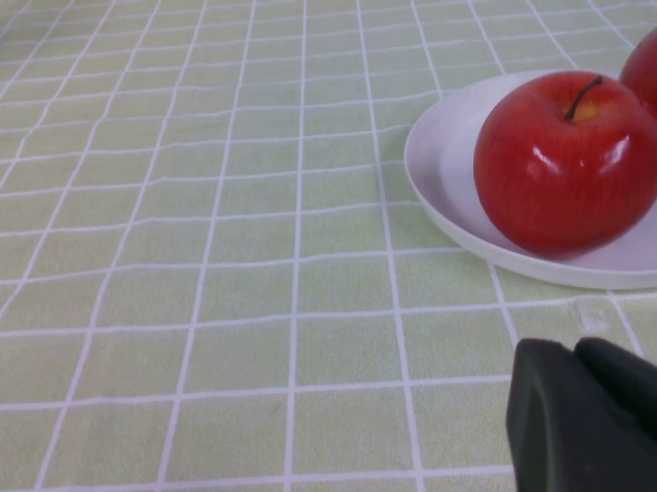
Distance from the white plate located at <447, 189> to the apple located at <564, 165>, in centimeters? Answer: 10.0
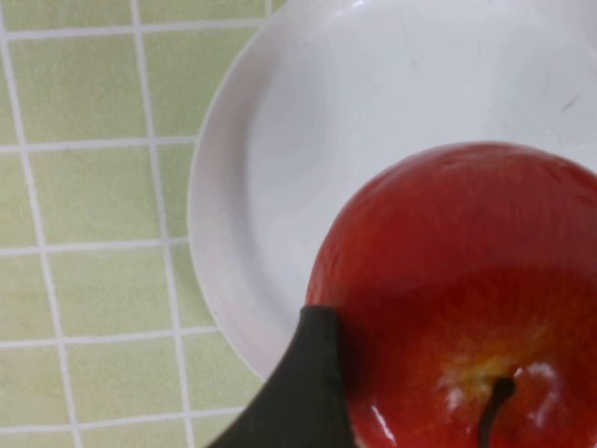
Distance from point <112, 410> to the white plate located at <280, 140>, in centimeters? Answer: 13.6
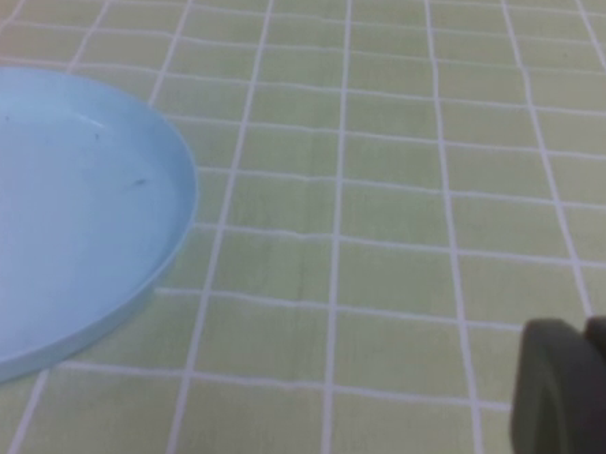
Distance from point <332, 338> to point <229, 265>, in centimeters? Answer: 4.9
